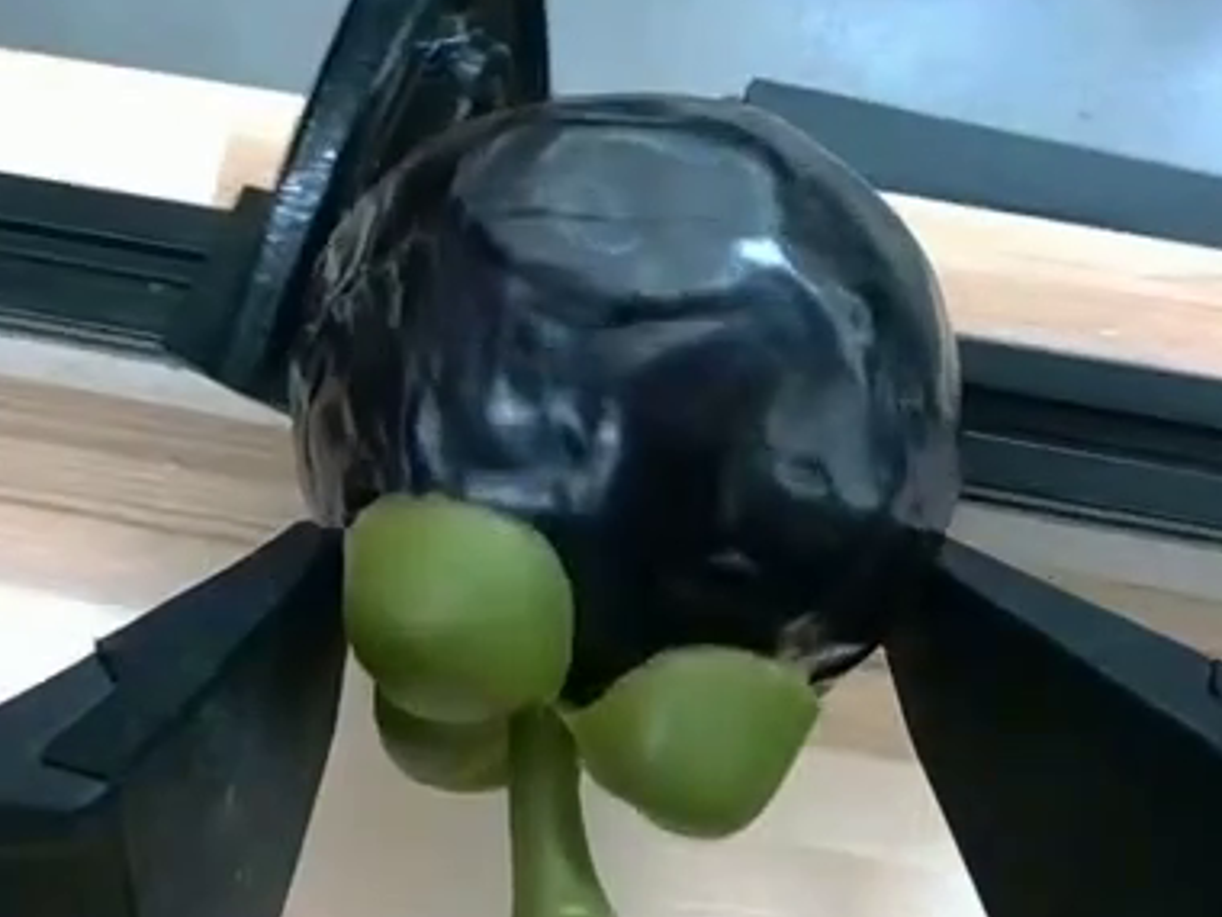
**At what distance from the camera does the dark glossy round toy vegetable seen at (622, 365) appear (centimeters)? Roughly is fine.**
Around 8 cm

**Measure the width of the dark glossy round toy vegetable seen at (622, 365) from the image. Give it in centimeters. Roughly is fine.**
Around 6 cm

